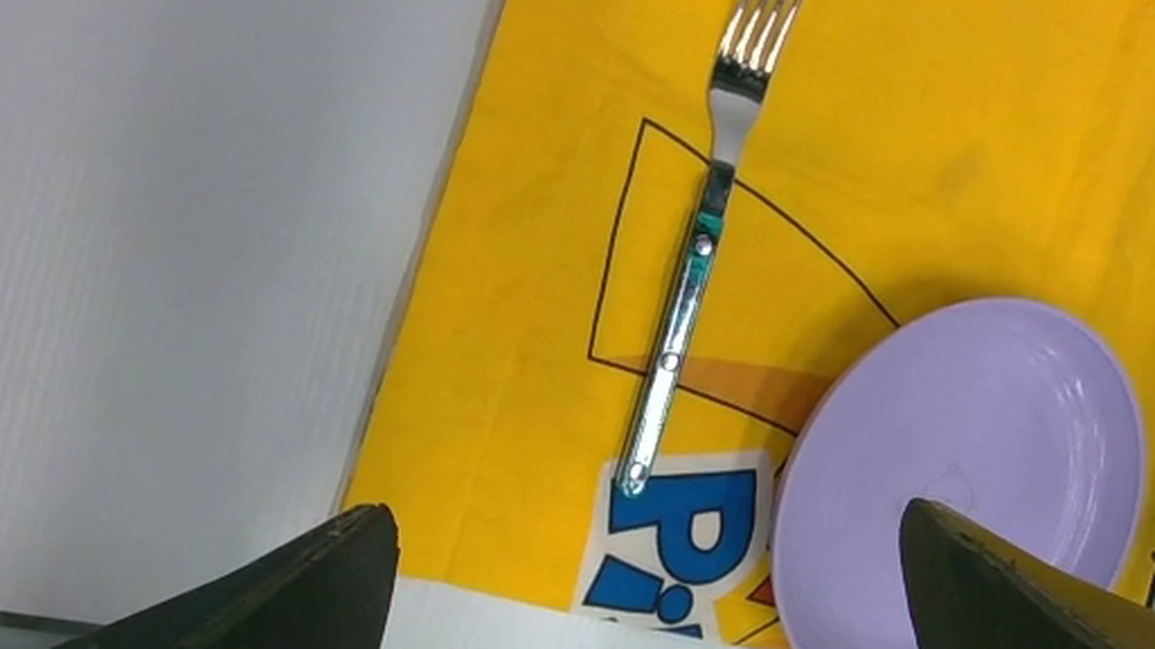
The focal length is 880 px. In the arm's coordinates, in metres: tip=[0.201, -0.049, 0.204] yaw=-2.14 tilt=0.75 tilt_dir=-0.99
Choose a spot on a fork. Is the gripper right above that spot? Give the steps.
Fork: at (701, 249)
Where the gripper would land: (468, 363)
Error right in the picture ≈ 0.088 m
Error up in the picture ≈ 0.040 m
Picture right, in the arm's axes = (cos(yaw), sin(yaw)) = (cos(-2.14), sin(-2.14)) = (-0.539, -0.842)
Picture up, in the arm's axes = (-sin(yaw), cos(yaw)) = (0.842, -0.539)
Move = error right × picture right + error up × picture up = 0.088 × (-0.539, -0.842) + 0.040 × (0.842, -0.539) = (-0.014, -0.096) m
New position = tip + move = (0.201, -0.049) + (-0.014, -0.096) = (0.187, -0.145) m
Distance to move = √((-0.014)² + (-0.096)²) = 0.097 m
Lined up (within 0.02 m)? 0.097 ≥ 0.02, so no
